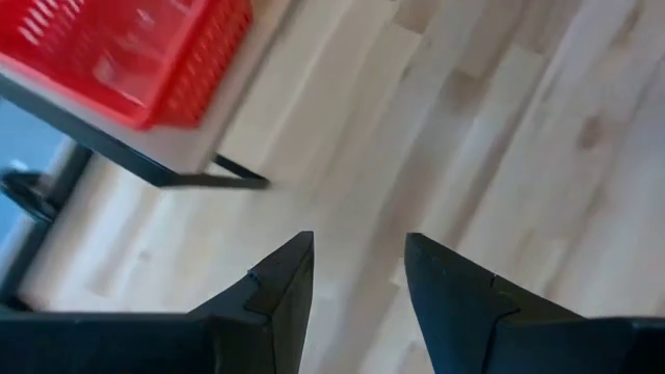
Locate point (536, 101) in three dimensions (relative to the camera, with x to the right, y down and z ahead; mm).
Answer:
(210, -93, 347)

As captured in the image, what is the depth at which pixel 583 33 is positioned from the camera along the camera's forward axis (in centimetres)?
34.9

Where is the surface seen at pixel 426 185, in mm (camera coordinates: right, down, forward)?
(95, -5, 350)

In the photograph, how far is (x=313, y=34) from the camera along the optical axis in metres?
0.38

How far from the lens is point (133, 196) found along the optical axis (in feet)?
1.25

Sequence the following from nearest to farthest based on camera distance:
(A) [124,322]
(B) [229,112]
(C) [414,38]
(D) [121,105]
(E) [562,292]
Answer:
(A) [124,322] < (D) [121,105] < (B) [229,112] < (E) [562,292] < (C) [414,38]

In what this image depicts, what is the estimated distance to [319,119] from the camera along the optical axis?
0.37 meters

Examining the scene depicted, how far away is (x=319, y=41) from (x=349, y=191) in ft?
0.57

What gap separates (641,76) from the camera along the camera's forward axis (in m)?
0.34

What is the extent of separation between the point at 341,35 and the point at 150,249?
1.053 ft

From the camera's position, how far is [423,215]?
0.35 m

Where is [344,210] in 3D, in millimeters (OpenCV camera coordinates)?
(10, 21, 357)

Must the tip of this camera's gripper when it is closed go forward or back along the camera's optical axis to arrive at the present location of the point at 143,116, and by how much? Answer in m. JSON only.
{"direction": "forward", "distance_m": 0.049}

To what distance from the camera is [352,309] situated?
1.136ft

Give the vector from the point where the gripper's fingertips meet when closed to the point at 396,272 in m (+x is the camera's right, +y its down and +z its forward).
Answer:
(0.053, 0.065, 0.236)

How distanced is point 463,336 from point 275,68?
365 mm

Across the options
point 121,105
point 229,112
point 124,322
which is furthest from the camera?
point 229,112

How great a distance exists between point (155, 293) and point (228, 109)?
256 millimetres

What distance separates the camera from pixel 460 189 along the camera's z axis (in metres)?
0.35

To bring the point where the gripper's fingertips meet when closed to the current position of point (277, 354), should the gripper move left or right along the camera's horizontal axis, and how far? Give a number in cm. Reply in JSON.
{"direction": "left", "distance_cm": 2.1}

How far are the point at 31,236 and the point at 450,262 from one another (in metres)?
0.47

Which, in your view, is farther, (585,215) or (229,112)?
(585,215)

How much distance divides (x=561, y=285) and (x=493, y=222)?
0.289 feet

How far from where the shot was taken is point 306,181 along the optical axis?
0.36 m

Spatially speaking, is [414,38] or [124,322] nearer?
[124,322]

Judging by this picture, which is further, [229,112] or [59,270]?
[59,270]

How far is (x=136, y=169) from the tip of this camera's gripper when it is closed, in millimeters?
152
